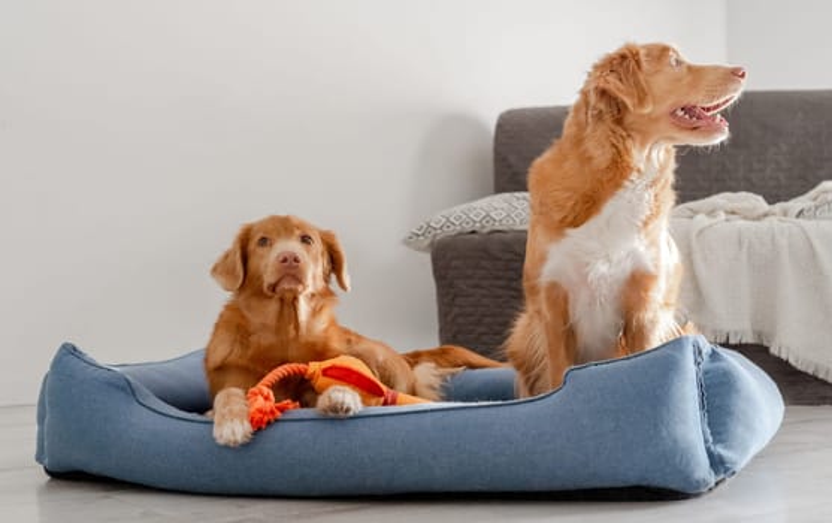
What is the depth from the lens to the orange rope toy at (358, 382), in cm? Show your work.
Edges: (253, 430), (430, 401)
Real span across the view ≈ 38.2 cm
Apparent span = √((430 − 253)² + (430 − 401)²) = 179 px
Focal length ≈ 1240 px
Depth = focal length × real span / apparent span = 1240 × 38.2 / 179 = 264.6 cm
